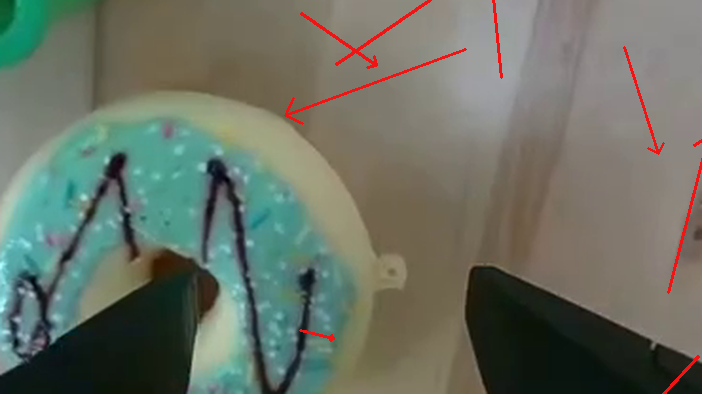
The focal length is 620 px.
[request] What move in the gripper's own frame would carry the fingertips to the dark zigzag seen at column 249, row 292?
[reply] Left 1.6 cm, down 0.6 cm, forward 0.9 cm.
